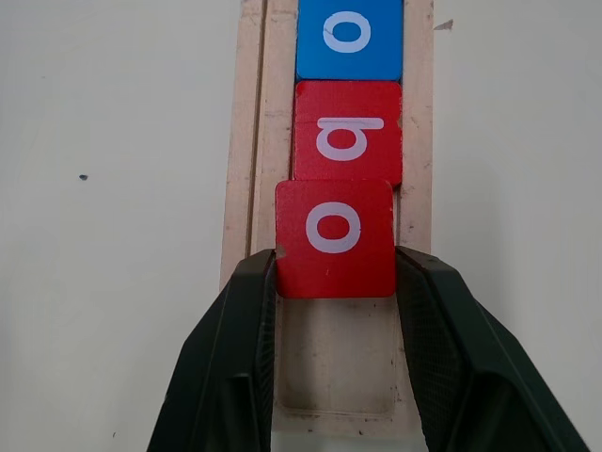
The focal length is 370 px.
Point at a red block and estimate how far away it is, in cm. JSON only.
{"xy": [335, 249], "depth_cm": 9.1}
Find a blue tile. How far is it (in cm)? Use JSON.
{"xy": [350, 38], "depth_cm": 10.6}
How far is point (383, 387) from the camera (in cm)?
10.0
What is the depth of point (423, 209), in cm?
10.9
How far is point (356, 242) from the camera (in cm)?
9.1
